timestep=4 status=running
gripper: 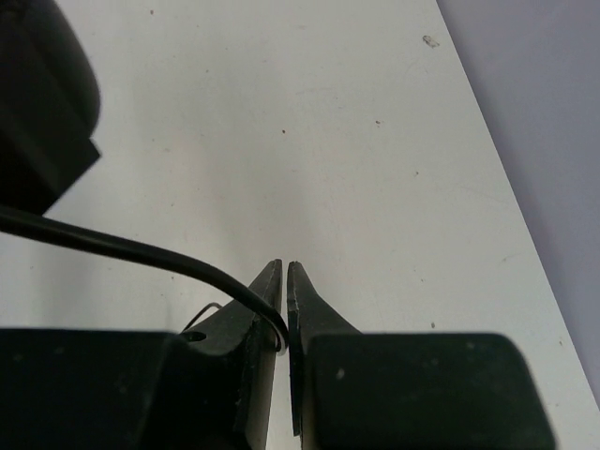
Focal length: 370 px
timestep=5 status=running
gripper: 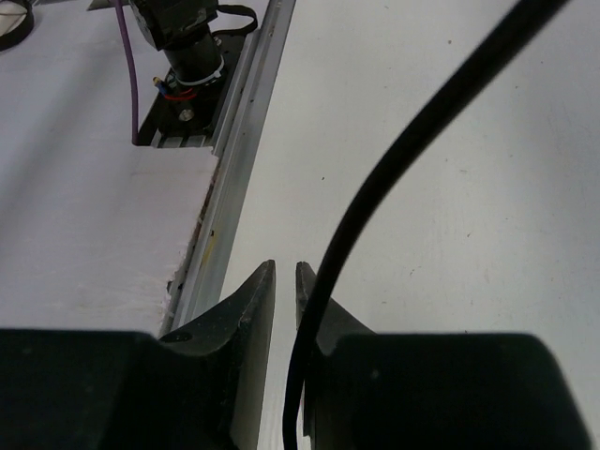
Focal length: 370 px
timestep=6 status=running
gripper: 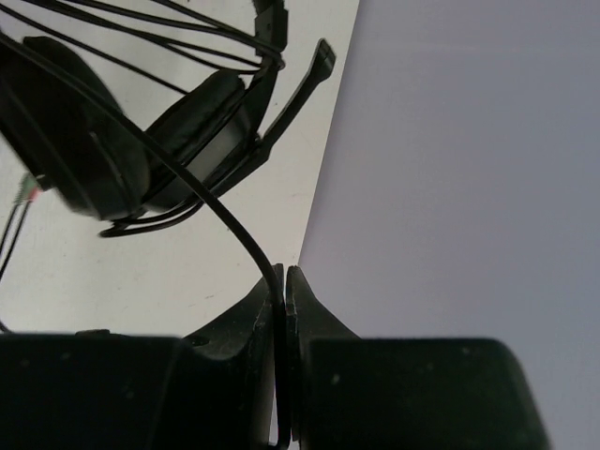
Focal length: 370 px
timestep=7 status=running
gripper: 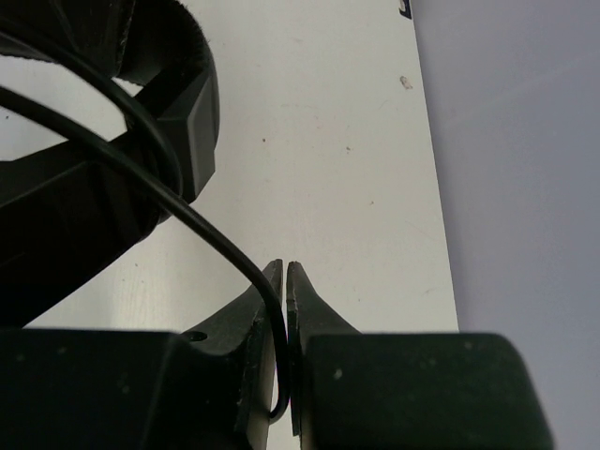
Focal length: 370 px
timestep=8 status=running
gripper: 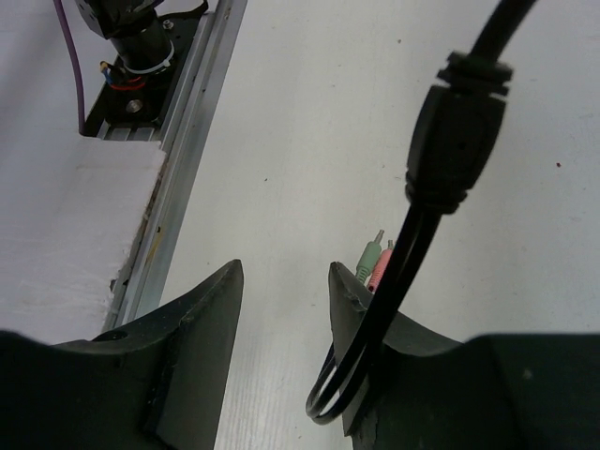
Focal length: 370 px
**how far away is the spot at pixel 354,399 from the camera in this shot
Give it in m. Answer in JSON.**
{"value_m": 0.084}

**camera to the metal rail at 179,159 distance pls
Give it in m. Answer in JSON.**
{"value_m": 0.399}

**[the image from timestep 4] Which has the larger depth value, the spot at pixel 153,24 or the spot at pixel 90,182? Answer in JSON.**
{"value": "spot at pixel 153,24"}

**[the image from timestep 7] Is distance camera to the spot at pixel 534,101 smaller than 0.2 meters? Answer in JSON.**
{"value": false}

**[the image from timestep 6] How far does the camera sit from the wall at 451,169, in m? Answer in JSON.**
{"value_m": 0.601}

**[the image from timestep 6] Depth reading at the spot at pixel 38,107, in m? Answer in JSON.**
{"value_m": 0.161}

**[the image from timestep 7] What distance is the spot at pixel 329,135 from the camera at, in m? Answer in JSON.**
{"value_m": 0.554}

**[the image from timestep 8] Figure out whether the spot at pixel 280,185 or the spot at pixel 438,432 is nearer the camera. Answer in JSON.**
{"value": "spot at pixel 438,432"}

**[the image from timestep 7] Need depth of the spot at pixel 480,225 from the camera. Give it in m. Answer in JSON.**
{"value_m": 0.610}

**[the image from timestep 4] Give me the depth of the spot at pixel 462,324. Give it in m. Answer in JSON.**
{"value_m": 0.458}

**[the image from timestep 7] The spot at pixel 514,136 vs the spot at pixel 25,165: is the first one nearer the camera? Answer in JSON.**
{"value": false}

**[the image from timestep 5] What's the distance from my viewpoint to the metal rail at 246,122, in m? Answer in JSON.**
{"value_m": 0.443}

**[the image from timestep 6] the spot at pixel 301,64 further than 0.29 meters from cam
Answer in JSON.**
{"value": true}

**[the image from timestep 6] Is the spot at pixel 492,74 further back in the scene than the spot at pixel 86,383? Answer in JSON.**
{"value": true}

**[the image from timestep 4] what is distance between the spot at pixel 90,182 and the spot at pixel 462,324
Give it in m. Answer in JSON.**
{"value_m": 0.459}

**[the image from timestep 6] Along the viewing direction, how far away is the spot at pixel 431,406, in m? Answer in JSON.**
{"value_m": 0.031}

